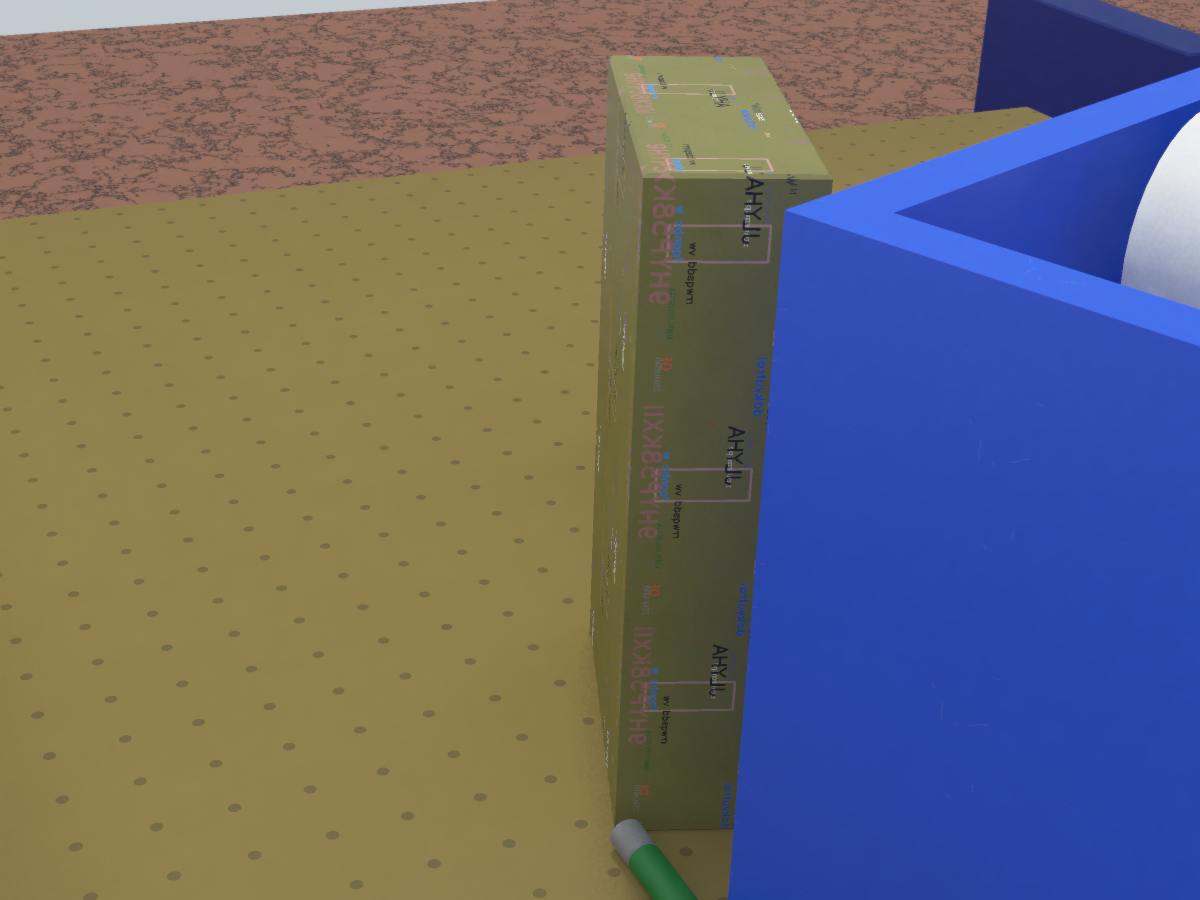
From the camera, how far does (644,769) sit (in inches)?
16.38

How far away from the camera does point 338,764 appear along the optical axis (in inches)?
17.51

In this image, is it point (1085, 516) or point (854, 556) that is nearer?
point (1085, 516)

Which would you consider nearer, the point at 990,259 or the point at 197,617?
the point at 990,259

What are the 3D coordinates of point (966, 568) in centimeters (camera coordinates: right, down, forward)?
(6.4, 2.1, 31.0)

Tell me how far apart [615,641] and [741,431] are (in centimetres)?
7.0

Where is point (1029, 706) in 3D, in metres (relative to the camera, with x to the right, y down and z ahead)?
(0.075, 0.045, 0.309)

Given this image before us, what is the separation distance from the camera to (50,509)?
0.556m

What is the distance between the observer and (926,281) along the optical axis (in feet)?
0.974

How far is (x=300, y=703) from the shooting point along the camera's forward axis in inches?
18.41

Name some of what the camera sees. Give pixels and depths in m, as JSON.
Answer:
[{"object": "box", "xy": [685, 417], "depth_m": 0.374}]

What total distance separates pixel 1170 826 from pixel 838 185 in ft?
1.980

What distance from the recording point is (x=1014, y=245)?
0.350 meters

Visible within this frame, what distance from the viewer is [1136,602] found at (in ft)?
0.941

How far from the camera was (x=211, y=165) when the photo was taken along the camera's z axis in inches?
143.55

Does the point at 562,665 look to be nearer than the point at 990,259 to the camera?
No

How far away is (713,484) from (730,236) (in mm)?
57

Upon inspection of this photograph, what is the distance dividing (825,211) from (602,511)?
0.523 ft
